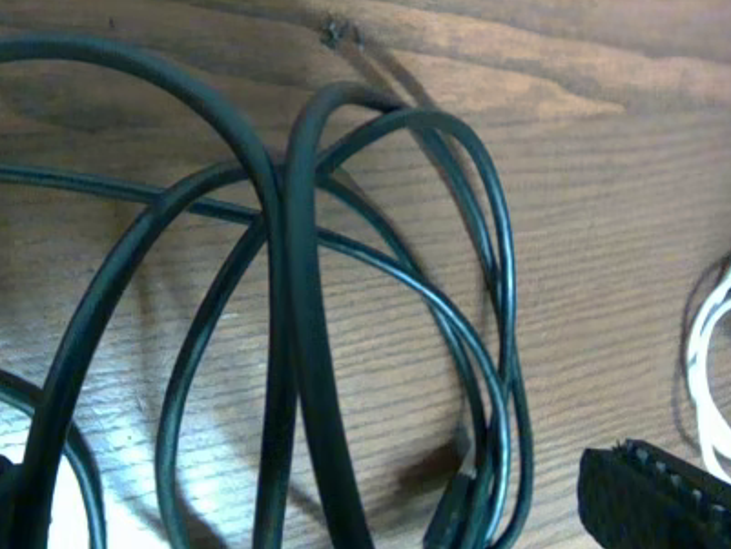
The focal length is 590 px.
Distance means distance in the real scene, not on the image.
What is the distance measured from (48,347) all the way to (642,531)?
0.131 meters

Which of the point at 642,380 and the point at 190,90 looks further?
the point at 642,380

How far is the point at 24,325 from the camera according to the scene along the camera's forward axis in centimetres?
13.8

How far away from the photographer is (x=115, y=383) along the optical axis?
14.9 centimetres

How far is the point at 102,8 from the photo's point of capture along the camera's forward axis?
14.2cm

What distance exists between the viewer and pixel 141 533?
0.508ft

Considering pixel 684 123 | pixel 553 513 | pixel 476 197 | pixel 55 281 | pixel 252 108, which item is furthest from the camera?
pixel 684 123

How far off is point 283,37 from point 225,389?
10.1cm

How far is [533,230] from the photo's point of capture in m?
0.215

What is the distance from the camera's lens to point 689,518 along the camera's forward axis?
0.247 feet

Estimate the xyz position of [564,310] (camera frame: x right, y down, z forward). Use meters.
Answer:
(0.072, 0.013, 0.225)

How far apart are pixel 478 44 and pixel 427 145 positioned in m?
0.039

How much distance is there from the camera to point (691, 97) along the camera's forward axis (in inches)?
9.88

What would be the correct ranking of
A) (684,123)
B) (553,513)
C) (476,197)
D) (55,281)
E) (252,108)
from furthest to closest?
(684,123)
(553,513)
(476,197)
(252,108)
(55,281)

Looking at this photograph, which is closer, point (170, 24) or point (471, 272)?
point (170, 24)

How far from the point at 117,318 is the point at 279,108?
7.3cm

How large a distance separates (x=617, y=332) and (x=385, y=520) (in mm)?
116

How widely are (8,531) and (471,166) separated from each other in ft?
0.538

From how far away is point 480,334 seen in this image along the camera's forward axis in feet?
0.677

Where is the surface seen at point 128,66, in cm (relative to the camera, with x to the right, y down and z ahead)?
(-5.9, -5.2, 14.2)

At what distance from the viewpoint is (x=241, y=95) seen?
0.161 m

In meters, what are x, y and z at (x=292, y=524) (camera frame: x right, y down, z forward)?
(-0.022, 0.075, 0.177)

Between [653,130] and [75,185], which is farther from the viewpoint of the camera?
[653,130]
